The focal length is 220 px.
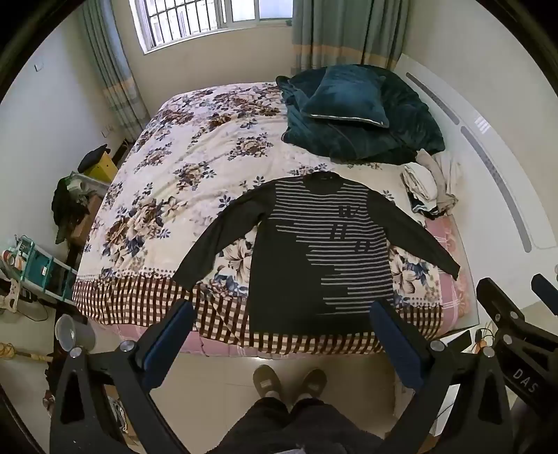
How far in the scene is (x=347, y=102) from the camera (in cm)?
85.4

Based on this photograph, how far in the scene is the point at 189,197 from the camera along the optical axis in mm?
922

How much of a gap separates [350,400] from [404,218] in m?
1.02

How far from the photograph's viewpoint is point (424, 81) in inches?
37.19

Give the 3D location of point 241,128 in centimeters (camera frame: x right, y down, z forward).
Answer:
(-23.5, -66.4, 116.7)

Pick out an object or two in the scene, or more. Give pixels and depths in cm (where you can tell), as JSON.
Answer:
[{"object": "pillow", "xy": [352, 108], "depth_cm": 84.2}, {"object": "floral bedspread", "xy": [181, 163], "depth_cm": 103.8}, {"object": "white headboard", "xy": [495, 146]}]

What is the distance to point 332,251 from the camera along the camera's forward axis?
2.615ft

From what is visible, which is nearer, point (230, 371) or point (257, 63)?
point (230, 371)

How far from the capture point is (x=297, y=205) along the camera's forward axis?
899mm

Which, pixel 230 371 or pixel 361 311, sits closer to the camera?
pixel 361 311

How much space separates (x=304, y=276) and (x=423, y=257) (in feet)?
1.77

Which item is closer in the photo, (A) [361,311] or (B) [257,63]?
(A) [361,311]

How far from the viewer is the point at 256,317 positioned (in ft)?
2.21

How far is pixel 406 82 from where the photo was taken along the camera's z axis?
1140mm

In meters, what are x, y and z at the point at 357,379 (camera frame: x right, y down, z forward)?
(0.441, 0.806, 0.971)

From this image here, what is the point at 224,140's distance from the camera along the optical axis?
111.9cm

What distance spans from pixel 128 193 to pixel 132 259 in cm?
44.9

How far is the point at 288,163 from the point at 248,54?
1340 mm
